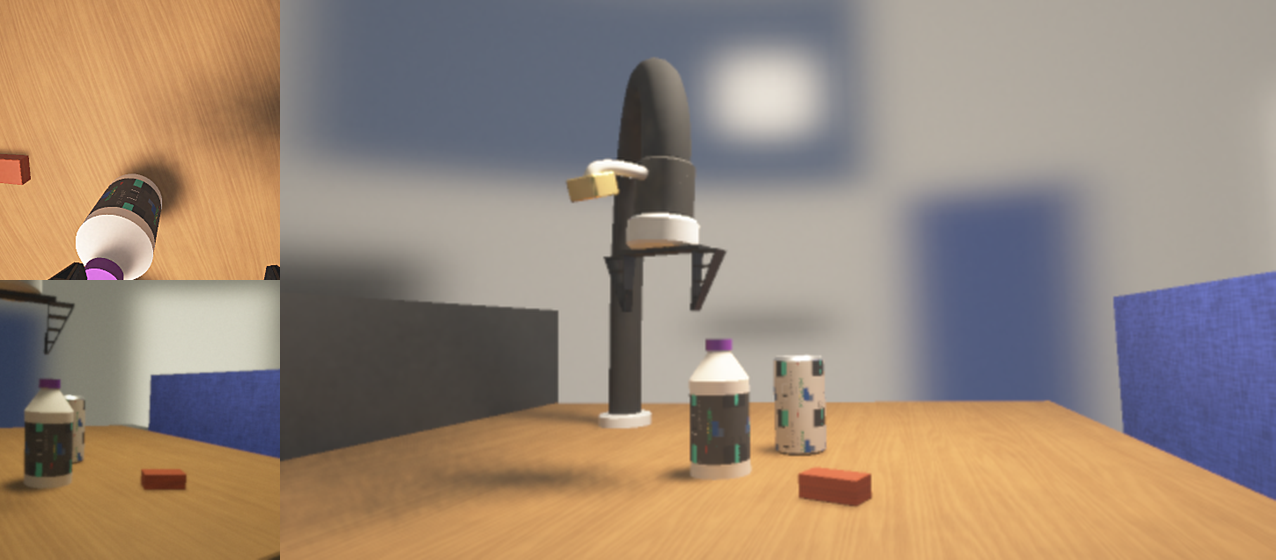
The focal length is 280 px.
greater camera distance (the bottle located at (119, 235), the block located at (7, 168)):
The block
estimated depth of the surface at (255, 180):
28.7 cm
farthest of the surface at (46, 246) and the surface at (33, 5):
The surface at (46, 246)
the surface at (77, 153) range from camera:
31.4 cm
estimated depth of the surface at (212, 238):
30.9 cm
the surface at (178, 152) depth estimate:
29.5 cm
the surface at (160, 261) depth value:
32.6 cm
